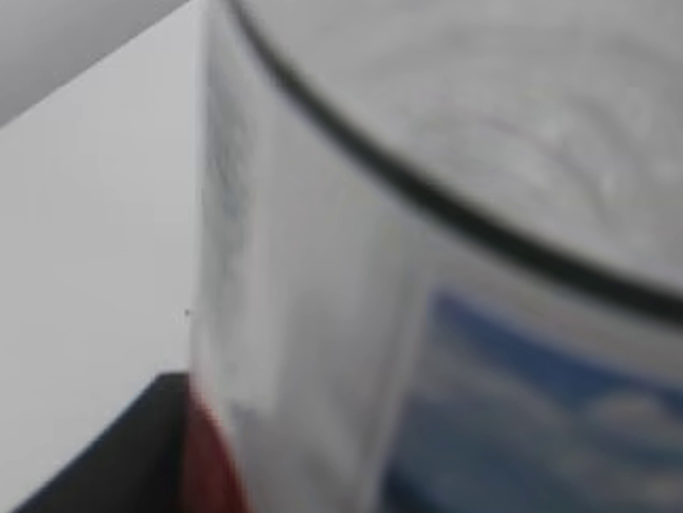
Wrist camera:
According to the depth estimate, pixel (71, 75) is 48.5 centimetres from the camera.
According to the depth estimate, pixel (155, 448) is 10.2 centimetres from the camera.
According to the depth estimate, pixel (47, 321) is 33.9 centimetres from the camera.
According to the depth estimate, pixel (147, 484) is 9.9 centimetres from the camera.
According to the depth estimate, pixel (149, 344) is 31.4 centimetres from the camera.
